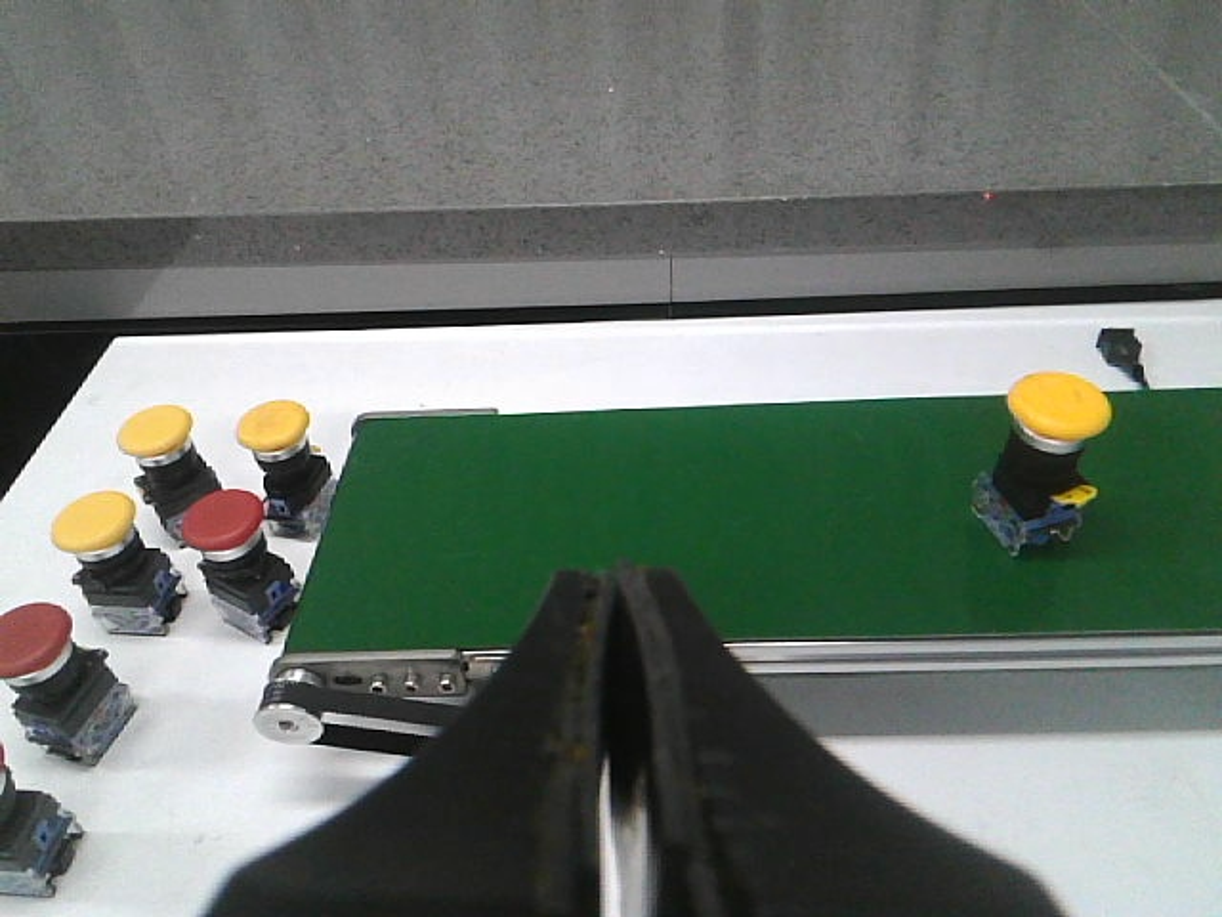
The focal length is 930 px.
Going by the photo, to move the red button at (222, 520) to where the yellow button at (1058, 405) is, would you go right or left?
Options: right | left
right
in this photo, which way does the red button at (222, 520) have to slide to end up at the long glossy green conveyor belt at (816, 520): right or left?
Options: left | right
right
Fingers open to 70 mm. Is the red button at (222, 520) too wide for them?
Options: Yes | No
No
